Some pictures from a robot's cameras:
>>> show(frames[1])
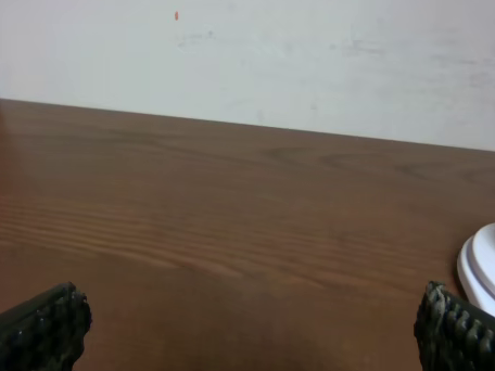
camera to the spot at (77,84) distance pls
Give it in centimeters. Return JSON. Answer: {"answer_cm": 62.3}
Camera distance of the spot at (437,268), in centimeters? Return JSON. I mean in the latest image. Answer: {"answer_cm": 34.1}
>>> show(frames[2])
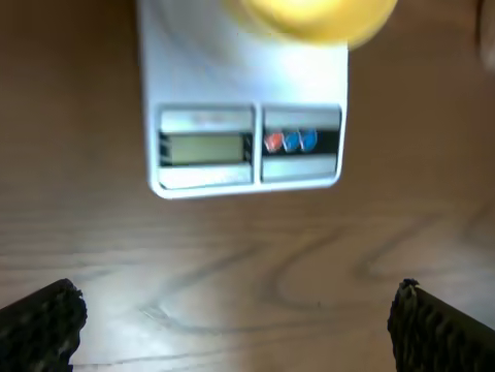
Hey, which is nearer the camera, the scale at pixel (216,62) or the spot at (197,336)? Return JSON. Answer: {"answer": "scale at pixel (216,62)"}
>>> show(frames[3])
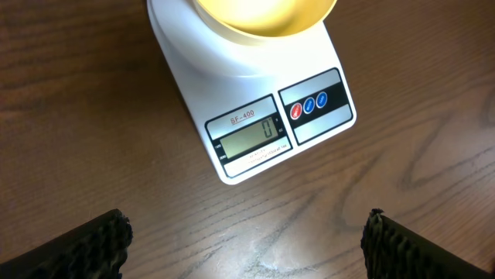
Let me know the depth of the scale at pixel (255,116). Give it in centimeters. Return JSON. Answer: {"answer_cm": 22.6}
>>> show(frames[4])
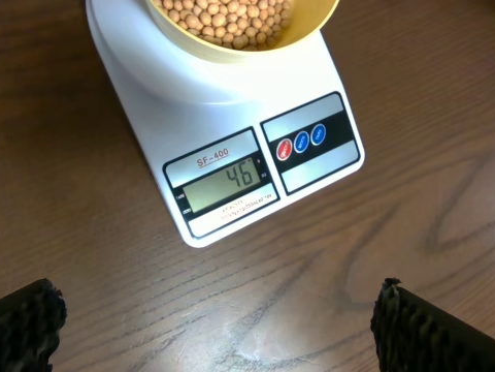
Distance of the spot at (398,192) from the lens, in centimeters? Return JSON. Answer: {"answer_cm": 28.7}
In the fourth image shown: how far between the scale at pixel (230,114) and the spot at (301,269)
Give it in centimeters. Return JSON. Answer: {"answer_cm": 12.7}
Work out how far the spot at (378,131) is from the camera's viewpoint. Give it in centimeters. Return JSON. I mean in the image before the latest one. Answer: {"answer_cm": 27.8}
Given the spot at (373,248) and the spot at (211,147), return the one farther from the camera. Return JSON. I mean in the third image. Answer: {"answer": "spot at (211,147)"}
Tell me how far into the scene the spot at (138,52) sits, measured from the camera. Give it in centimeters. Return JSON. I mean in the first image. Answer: {"answer_cm": 58.1}
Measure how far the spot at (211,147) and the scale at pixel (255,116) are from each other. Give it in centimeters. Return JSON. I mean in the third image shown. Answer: {"answer_cm": 4.8}
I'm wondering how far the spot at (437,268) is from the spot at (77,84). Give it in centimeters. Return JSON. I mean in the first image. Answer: {"answer_cm": 61.9}
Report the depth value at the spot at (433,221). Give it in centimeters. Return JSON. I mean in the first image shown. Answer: {"answer_cm": 40.5}
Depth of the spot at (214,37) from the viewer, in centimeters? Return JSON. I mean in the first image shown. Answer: {"answer_cm": 55.3}
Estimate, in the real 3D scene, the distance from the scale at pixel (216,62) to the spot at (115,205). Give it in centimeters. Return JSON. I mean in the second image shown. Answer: {"answer_cm": 12.0}
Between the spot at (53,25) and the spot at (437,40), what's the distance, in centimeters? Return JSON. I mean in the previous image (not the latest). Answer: {"answer_cm": 40.6}
